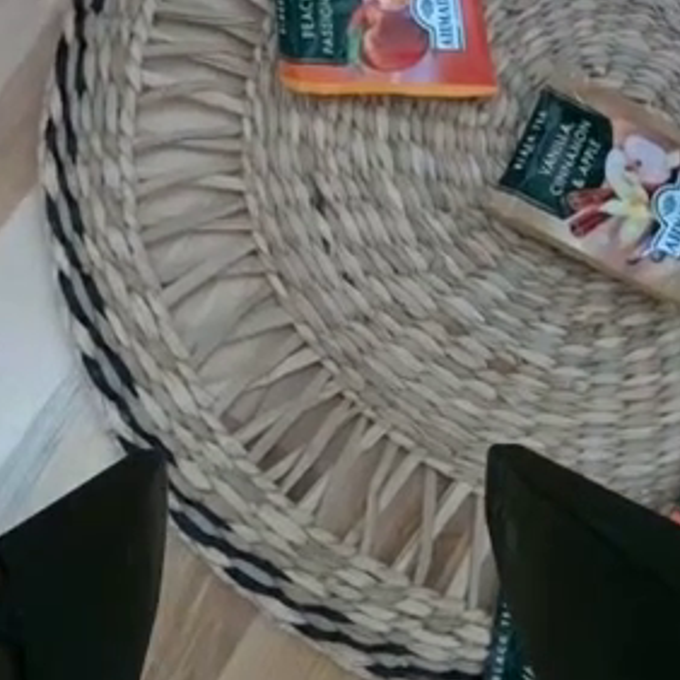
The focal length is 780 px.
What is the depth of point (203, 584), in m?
0.230
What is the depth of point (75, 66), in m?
0.253
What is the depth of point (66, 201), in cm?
24.4
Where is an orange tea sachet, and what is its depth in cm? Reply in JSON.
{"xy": [382, 25], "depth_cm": 26.2}
